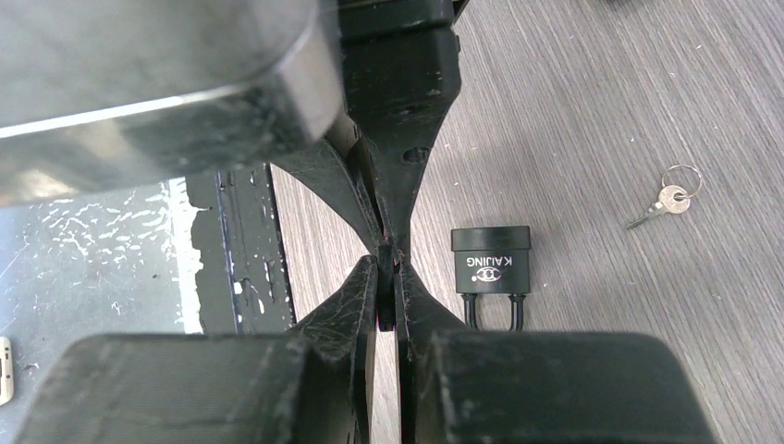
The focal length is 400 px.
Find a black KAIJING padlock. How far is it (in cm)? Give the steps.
Location: (491, 249)
Opposite edges: (456, 281), (529, 277)
Size in the image = sqrt((529 - 456)**2 + (281 - 277)**2) = 73 px
Actual size ~ 5.1 cm
Depth = focal length * actual size / size in the image = 400 * 5.1 / 73 = 27.9 cm
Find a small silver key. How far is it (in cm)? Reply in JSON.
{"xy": [667, 203], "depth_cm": 27.2}
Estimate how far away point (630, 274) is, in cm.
27.4
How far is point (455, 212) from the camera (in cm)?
32.6
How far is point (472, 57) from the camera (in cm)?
34.3
